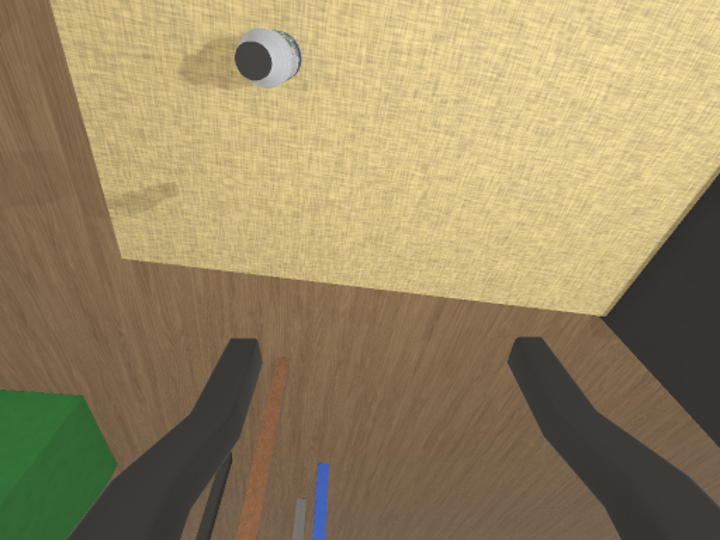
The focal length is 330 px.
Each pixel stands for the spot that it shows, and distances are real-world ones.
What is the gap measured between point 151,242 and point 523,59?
2.121ft

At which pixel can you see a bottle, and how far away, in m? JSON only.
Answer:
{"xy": [260, 61], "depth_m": 0.294}

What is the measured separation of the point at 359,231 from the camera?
0.577 metres

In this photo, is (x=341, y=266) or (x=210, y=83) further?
(x=341, y=266)

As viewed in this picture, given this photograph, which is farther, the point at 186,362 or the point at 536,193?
the point at 186,362

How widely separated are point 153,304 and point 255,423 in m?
1.098

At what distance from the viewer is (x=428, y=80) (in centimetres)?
44.9

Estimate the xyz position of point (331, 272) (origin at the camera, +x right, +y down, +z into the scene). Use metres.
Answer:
(-0.055, 0.004, 0.625)

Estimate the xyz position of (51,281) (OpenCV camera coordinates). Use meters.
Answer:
(-1.416, 0.055, 1.506)

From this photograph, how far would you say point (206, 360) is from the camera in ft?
6.021

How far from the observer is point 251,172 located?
1.684ft

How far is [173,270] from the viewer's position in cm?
148.9

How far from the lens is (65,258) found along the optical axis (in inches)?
56.55

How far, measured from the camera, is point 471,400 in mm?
2114

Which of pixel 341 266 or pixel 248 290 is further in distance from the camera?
pixel 248 290

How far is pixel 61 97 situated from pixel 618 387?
10.167 ft

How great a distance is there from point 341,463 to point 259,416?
2.724ft

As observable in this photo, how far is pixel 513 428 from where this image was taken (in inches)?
91.26
